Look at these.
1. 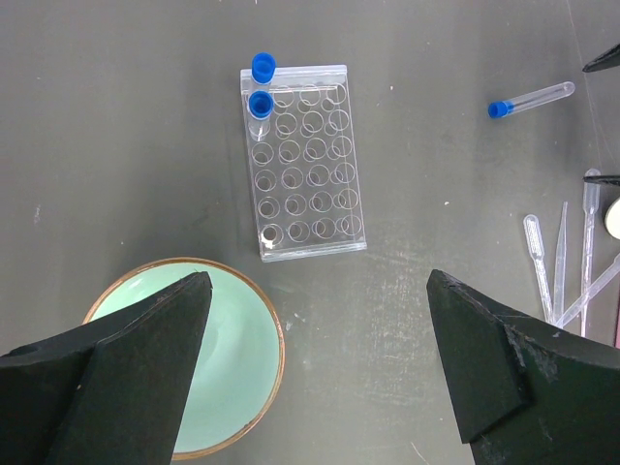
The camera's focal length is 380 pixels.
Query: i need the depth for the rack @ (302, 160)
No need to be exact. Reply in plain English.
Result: That's 30 centimetres.
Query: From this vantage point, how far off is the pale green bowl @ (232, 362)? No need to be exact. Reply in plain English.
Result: 27 centimetres from the camera.
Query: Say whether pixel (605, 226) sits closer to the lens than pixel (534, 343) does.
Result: no
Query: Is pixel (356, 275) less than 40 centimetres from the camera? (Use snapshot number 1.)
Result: yes
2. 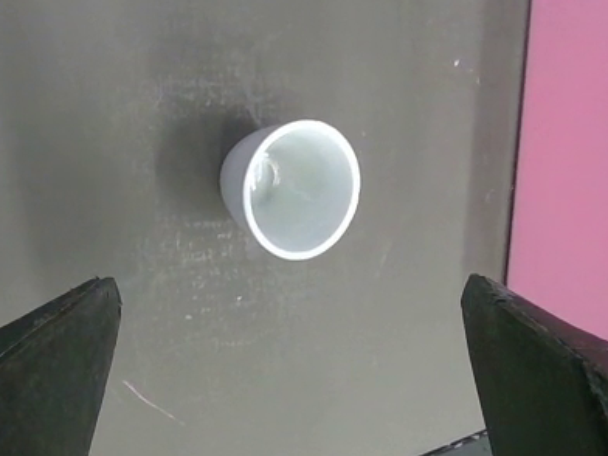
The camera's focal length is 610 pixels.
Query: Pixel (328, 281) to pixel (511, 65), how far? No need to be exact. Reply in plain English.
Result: roughly 14 centimetres
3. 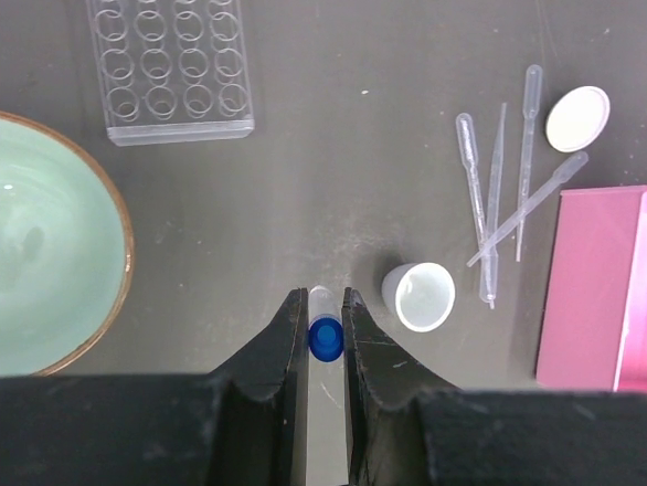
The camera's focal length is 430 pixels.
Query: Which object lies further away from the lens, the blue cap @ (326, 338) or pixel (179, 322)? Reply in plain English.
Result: Pixel (179, 322) is further.
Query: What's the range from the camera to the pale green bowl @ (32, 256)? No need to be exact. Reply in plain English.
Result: 22 centimetres from the camera.
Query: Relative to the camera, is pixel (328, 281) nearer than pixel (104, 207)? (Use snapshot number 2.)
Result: no
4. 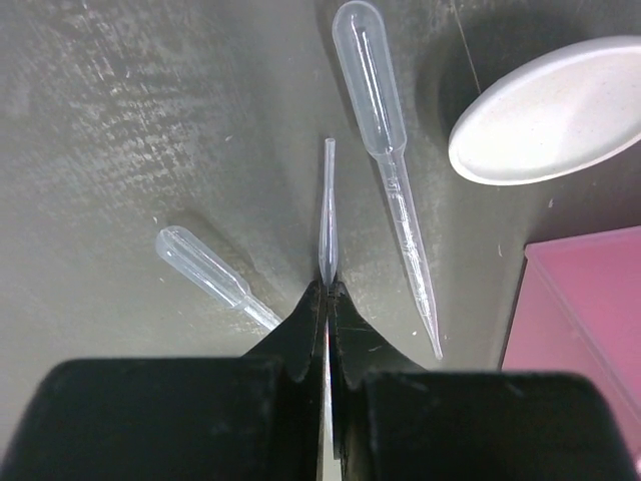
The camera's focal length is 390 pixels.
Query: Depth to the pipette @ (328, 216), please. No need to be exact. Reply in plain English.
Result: Maybe 13 centimetres.
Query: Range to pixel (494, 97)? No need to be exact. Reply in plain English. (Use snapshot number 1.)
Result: It's roughly 33 centimetres from the lens.
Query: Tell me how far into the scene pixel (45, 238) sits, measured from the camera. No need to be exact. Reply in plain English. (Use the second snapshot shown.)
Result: That's 20 centimetres.
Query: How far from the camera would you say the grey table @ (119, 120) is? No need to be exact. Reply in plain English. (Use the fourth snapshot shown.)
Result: The grey table @ (119, 120) sits about 10 centimetres away.
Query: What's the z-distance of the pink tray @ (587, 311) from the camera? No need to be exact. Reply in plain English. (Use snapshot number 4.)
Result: The depth is 12 centimetres.
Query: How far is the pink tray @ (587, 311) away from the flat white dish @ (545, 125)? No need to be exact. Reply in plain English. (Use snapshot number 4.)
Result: Best guess: 6 centimetres.
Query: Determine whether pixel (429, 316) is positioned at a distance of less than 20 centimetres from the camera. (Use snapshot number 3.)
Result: no
